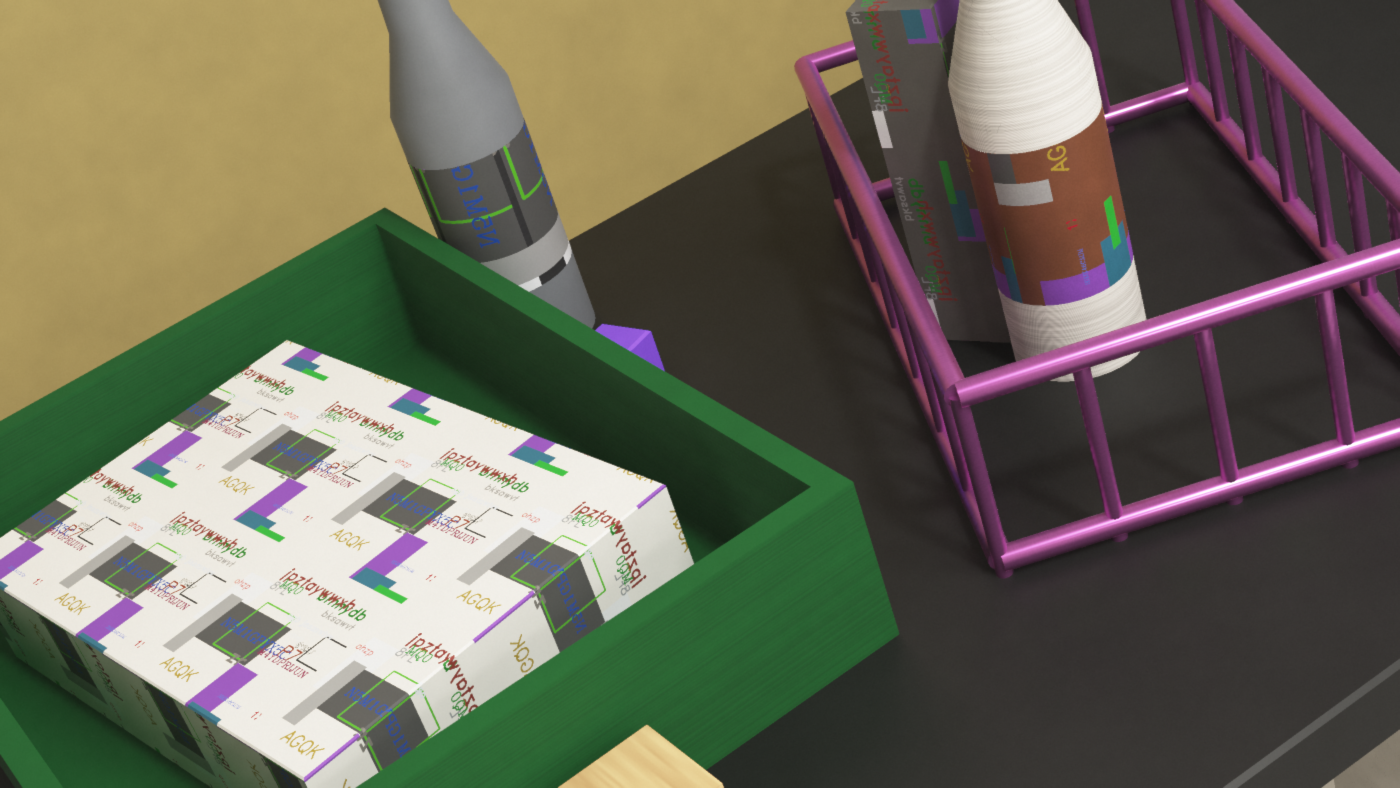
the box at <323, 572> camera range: 90.0 centimetres
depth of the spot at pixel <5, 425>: 105.1 centimetres
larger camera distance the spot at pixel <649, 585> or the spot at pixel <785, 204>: The spot at pixel <785, 204>
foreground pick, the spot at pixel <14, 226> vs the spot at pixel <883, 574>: The spot at pixel <883, 574>
